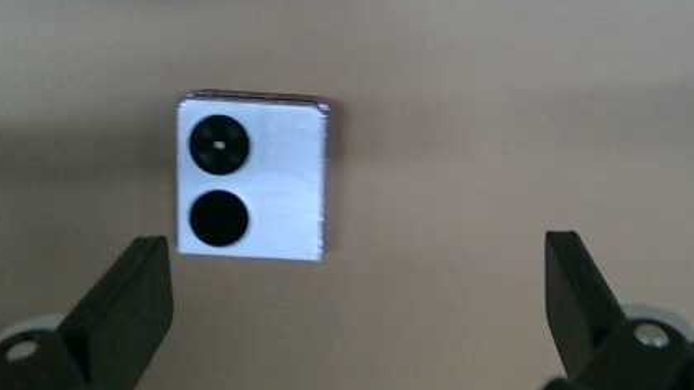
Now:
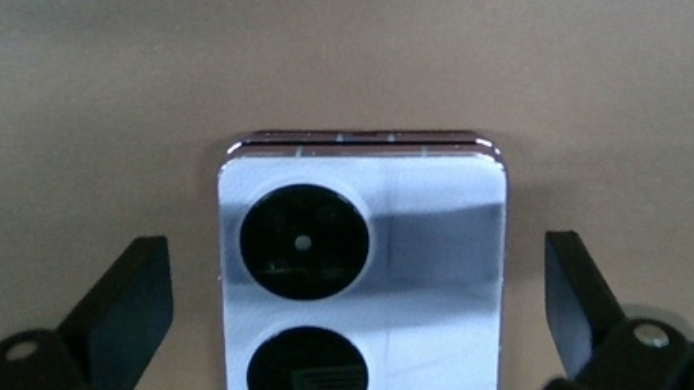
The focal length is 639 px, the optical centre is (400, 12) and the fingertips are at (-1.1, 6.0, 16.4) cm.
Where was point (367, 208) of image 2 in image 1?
[251, 129]
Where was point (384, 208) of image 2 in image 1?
[260, 130]
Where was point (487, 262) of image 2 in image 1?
[312, 162]
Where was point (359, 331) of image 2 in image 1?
[246, 194]
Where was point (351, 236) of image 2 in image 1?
[243, 143]
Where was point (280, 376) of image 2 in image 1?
[205, 215]
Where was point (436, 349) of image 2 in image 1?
[286, 207]
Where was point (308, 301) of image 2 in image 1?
[220, 176]
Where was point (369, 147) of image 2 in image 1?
[255, 99]
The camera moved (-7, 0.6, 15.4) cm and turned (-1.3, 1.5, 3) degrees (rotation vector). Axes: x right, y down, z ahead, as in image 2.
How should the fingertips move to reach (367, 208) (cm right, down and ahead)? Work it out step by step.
Match in image 1: (251, 129)
Lens distortion: small
Corrected for the turn = (251, 129) rotated by (1.3, -1.5, -3) degrees = (240, 123)
Parallax in x = 240 − 367 = -127 px
Pixels from centre = 240 − 400 = -160 px
Depth = (focal length × move right − pixels from centre × move ahead) / parallax = (639 × (-7) − (-160) × 15.4) / (-127) = (-4473 − (-2464)) / (-127) = -2009 / (-127) = 15.8 cm
Right of the camera = (x − centre x) × depth / focal length = (367 − 400) × 15.8 / 639 = -0.8 cm
Down from the camera = (y − centre y) × depth / focal length = (208 − 12) × 15.8 / 639 = 4.8 cm
Offset = (right, down, depth) − fingertips = (-0.8, 4.8, 15.8) − (-1.1, 6.0, 16.4) = (0.3, -1.2, -0.6) cm
Would the fingertips close on that exact spot? maybe
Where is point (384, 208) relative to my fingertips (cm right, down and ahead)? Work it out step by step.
Match in image 1: (260, 130)
Lens distortion: small
Corrected for the turn = (260, 130) rotated by (1.3, -1.5, -3) degrees = (249, 123)
Parallax in x = 249 − 384 = -135 px
Pixels from centre = 249 − 400 = -151 px
Depth = (focal length × move right − pixels from centre × move ahead) / parallax = (639 × (-7) − (-151) × 15.4) / (-135) = (-4473 − (-2325.4)) / (-135) = -2147.6 / (-135) = 15.9 cm
Right of the camera = (x − centre x) × depth / focal length = (384 − 400) × 15.9 / 639 = -0.4 cm
Down from the camera = (y − centre y) × depth / focal length = (208 − 12) × 15.9 / 639 = 4.9 cm
Offset = (right, down, depth) − fingertips = (-0.4, 4.9, 15.9) − (-1.1, 6.0, 16.4) = (0.7, -1.1, -0.5) cm
Would the fingertips close on that exact spot? maybe
